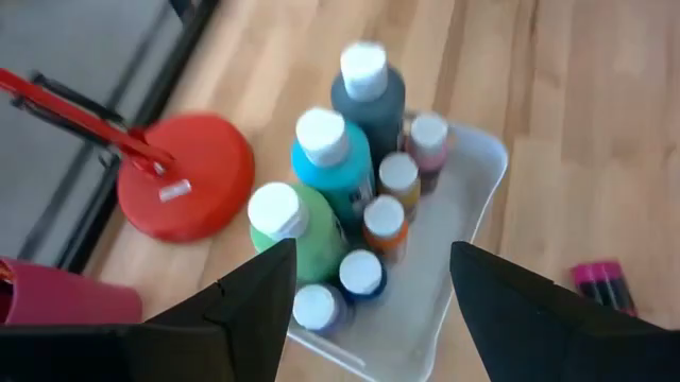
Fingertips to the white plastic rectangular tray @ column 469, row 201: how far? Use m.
0.243 metres
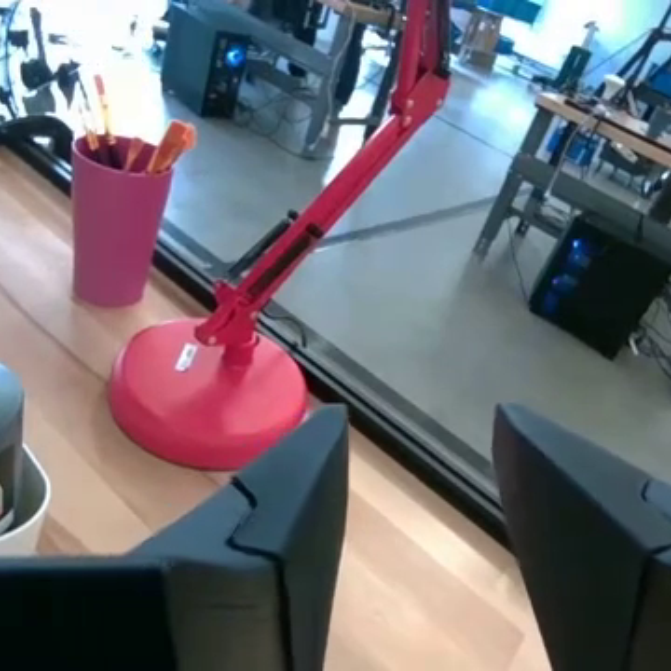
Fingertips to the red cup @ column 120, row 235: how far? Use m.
0.446 metres
